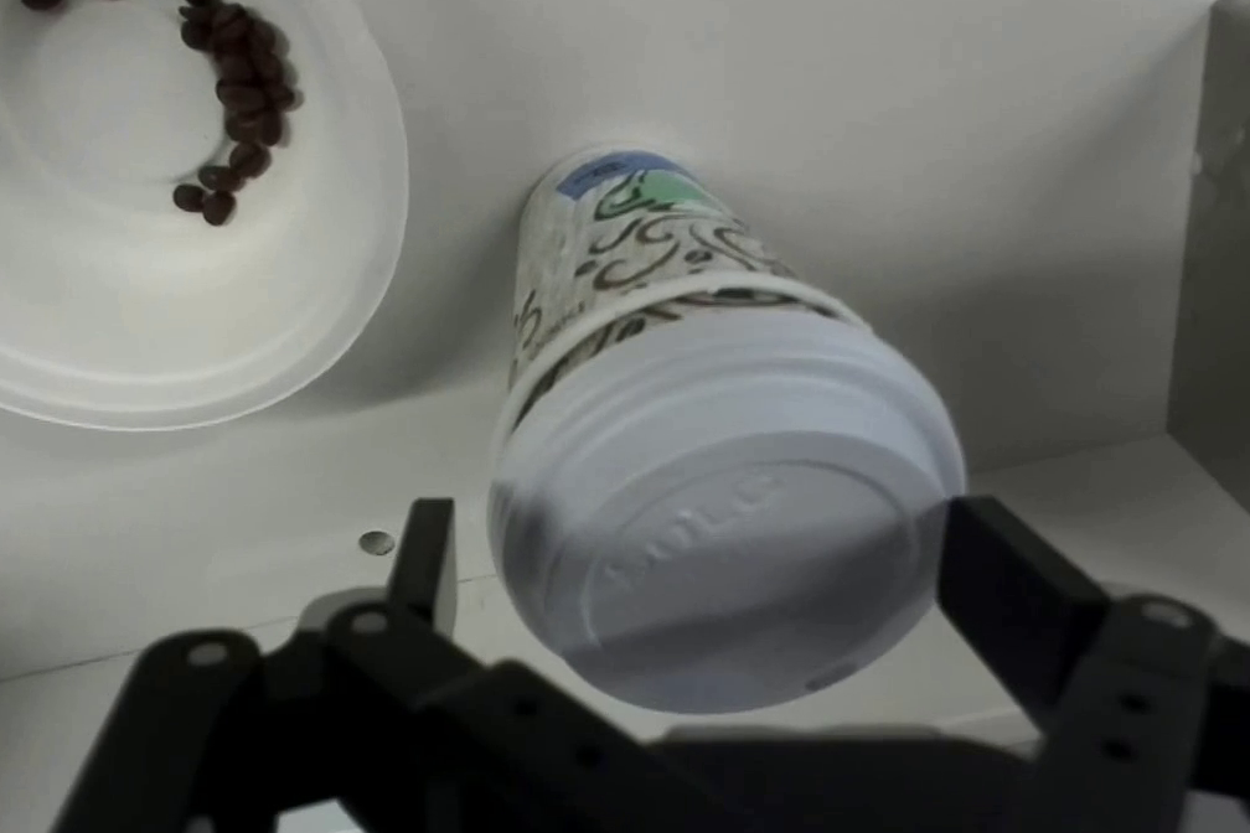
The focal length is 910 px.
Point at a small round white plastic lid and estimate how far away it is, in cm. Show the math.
Location: (732, 474)
Opposite edges: (521, 611), (945, 409)
Size in pixels = sqrt((945 - 521)**2 + (611 - 409)**2) = 470 px
Real size ~ 8.0 cm
Distance = focal length * real size / size in pixels = 910 * 8.0 / 470 = 15.5 cm
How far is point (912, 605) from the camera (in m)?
0.169
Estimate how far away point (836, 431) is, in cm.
14.0
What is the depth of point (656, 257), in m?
0.177
